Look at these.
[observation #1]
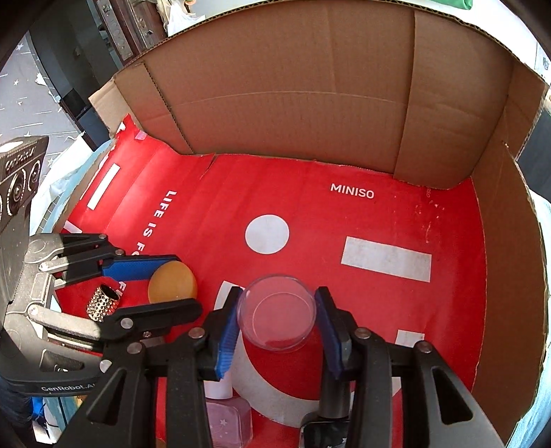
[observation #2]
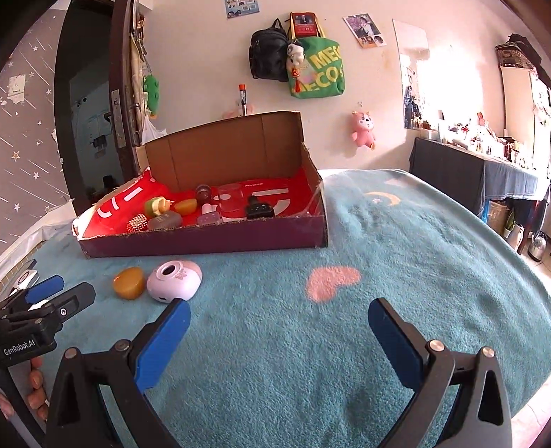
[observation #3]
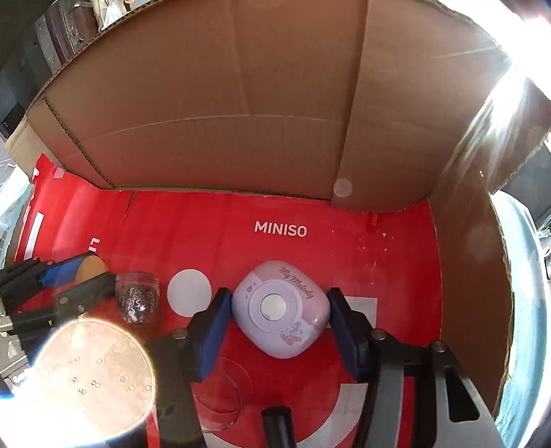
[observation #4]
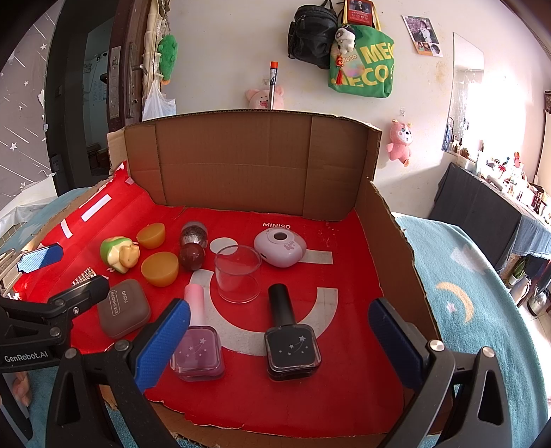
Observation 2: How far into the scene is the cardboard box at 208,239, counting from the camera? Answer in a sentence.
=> The estimated depth of the cardboard box at 208,239 from the camera is 209 mm.
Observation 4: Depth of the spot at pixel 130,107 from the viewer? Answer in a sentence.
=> The spot at pixel 130,107 has a depth from the camera of 473 mm.
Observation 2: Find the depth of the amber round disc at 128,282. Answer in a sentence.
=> The range from the camera to the amber round disc at 128,282 is 169 mm.
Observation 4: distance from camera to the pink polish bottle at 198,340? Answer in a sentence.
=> Judging by eye, the pink polish bottle at 198,340 is 118 mm from the camera.
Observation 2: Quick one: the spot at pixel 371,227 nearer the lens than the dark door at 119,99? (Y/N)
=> Y
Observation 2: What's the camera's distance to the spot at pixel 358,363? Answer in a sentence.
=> The estimated depth of the spot at pixel 358,363 from the camera is 101 mm.
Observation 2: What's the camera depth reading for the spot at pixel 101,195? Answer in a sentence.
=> The z-distance from the camera to the spot at pixel 101,195 is 3142 mm.
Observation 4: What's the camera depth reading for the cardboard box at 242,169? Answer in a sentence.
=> The distance from the camera to the cardboard box at 242,169 is 265 mm.
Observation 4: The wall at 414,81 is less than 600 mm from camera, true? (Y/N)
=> N
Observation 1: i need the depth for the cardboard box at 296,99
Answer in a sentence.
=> From where the picture was taken, the cardboard box at 296,99 is about 135 mm away.
